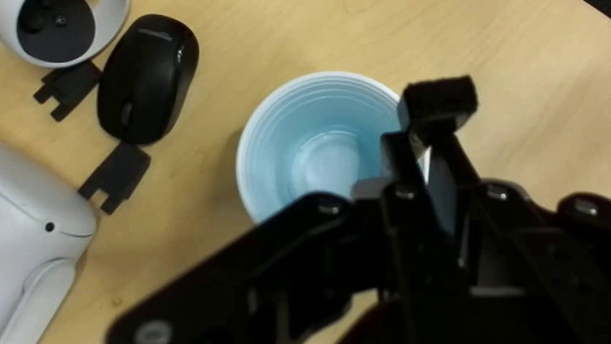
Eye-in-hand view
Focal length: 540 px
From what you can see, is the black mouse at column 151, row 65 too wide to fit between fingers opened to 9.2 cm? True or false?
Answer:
false
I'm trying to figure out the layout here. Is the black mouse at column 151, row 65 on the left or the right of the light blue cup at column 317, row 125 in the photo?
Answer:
left
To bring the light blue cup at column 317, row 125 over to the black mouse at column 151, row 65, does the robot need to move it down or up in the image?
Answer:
up
